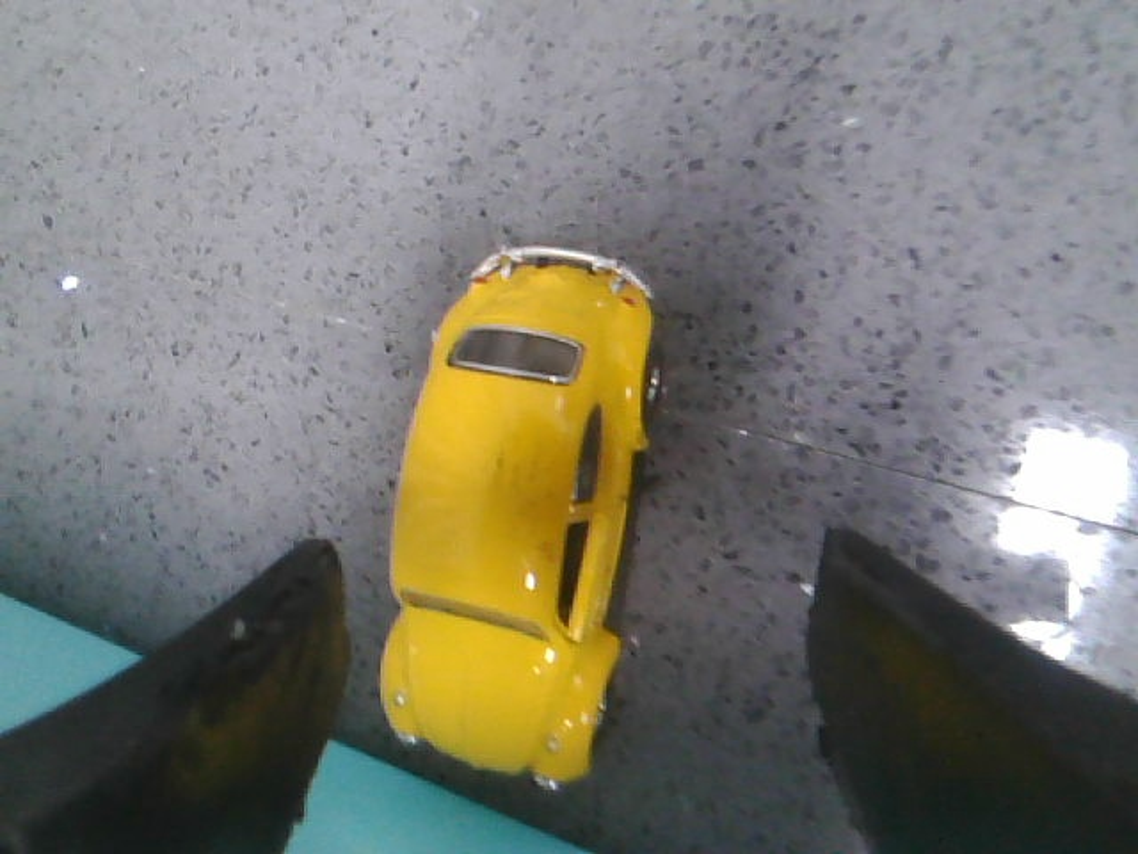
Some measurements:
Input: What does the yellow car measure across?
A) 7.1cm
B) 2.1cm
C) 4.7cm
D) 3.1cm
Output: C
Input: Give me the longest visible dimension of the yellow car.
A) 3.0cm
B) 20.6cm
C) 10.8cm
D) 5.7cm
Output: C
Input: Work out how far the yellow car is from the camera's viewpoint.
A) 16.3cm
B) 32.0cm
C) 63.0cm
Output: A
